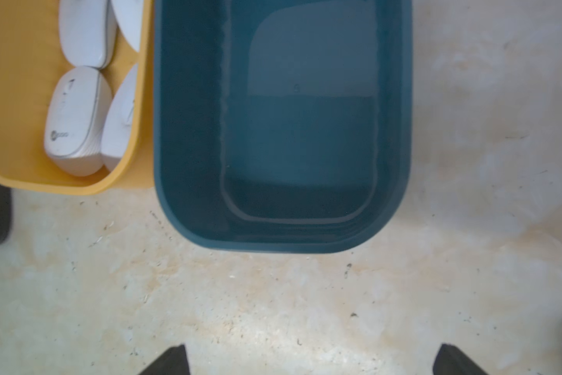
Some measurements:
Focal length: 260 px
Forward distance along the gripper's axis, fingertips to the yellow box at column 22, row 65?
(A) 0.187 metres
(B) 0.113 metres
A
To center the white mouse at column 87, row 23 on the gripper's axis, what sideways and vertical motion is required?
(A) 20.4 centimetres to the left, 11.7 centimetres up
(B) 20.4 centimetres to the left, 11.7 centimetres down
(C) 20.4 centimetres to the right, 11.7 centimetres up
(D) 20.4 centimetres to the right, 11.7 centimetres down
A
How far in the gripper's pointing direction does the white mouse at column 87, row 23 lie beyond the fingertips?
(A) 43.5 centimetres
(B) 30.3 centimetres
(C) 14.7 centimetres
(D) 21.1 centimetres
D
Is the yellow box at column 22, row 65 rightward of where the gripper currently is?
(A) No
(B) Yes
A
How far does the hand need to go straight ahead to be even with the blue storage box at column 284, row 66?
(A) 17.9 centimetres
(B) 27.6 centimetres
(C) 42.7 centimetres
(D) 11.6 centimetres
A
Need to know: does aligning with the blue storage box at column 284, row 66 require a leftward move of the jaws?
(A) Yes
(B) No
A
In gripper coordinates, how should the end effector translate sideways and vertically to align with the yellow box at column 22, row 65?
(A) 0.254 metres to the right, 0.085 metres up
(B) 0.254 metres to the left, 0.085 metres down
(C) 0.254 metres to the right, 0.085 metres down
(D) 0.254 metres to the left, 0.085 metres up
D
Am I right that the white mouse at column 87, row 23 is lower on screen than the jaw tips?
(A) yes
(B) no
B
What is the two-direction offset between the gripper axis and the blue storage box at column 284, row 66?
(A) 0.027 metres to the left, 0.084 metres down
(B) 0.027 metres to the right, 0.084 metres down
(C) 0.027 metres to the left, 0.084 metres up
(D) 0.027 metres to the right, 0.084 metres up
C
